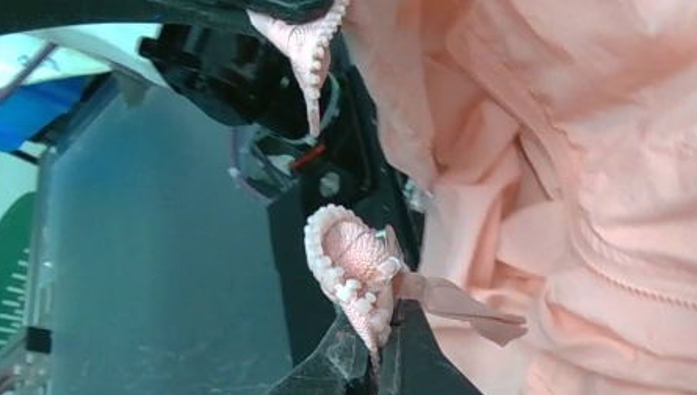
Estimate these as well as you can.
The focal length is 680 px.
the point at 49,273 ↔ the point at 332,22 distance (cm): 80.0
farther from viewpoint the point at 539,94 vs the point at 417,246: point at 417,246
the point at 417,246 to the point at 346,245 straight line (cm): 31.9
